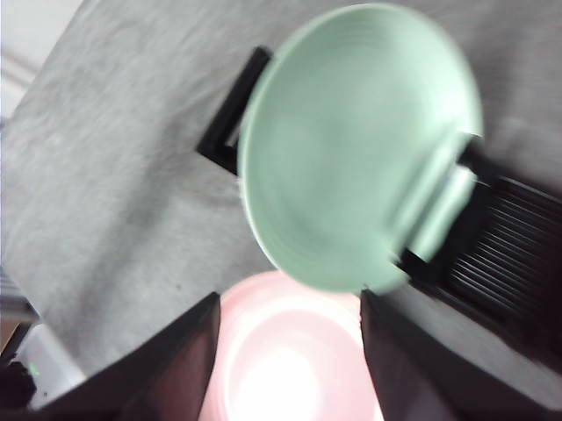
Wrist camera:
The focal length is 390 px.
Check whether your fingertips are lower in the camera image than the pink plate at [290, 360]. no
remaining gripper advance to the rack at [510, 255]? 6.3 inches
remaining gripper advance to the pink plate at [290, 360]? 6.9 inches
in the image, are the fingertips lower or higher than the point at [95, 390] higher
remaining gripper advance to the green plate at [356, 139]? 7.3 inches
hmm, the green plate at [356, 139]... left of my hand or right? right
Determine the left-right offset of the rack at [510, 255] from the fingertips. right 6.5 inches
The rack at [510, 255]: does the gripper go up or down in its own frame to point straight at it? down
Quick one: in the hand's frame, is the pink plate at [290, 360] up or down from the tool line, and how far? down 7.1 inches
